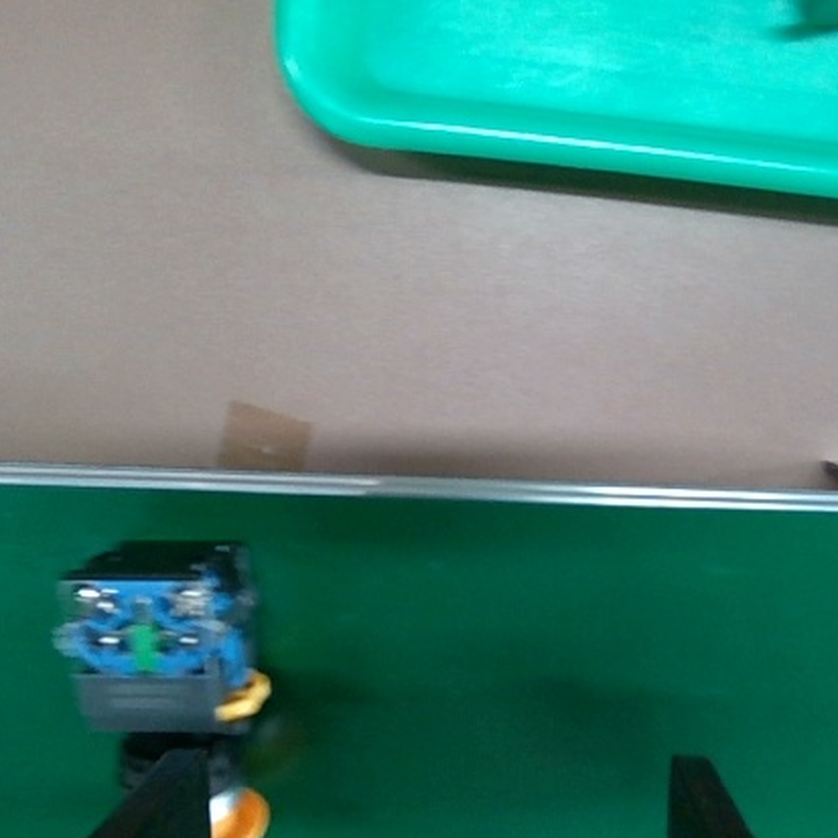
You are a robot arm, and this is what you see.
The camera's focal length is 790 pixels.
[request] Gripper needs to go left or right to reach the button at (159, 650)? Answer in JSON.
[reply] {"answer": "left"}
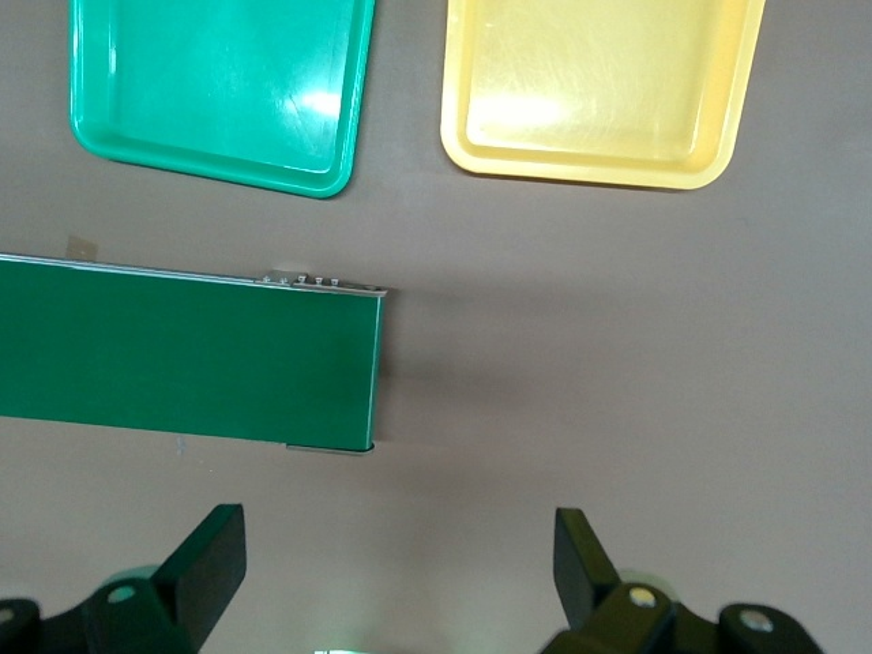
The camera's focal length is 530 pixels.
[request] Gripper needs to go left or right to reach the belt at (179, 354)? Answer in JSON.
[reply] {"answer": "left"}
